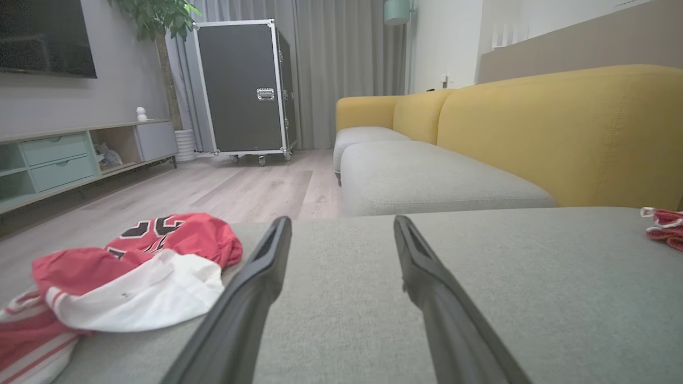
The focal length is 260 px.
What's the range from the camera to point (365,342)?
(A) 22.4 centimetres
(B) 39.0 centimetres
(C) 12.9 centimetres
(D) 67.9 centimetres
A
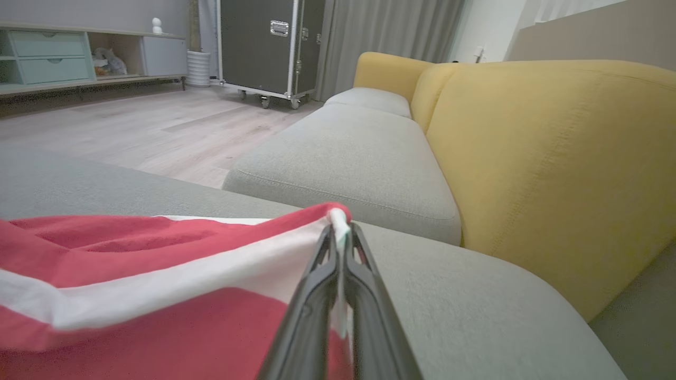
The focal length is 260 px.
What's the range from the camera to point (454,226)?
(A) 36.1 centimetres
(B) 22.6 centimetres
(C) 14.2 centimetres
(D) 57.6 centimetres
D
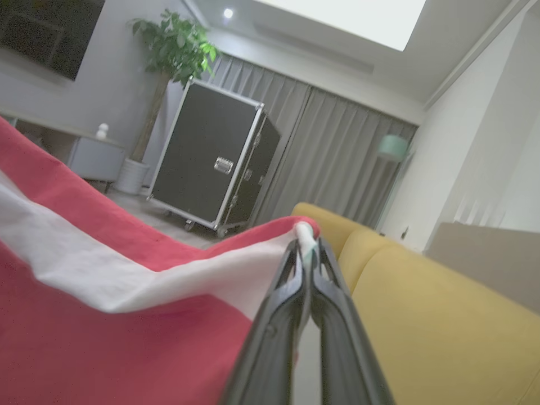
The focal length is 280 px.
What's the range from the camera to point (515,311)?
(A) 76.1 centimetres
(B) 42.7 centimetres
B
